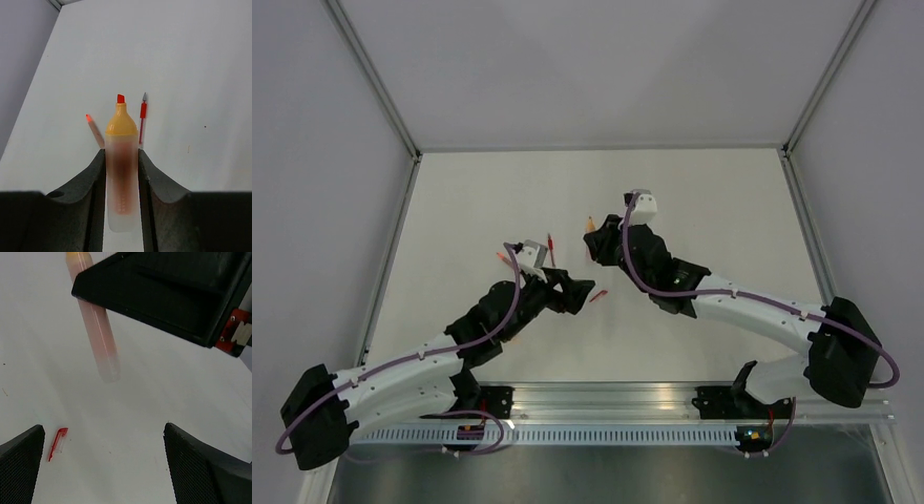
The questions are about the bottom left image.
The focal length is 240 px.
Question: Estimate how far from the lens the orange pen seen at [93, 322] is.
Answer: From the look of it, the orange pen seen at [93, 322] is 144 millimeters from the camera.

Question: How far is the orange pen seen at [93, 322] laterally from where the fingertips are?
Answer: I need to move sideways to line up with the orange pen seen at [93, 322], and the move is 5 millimeters left.

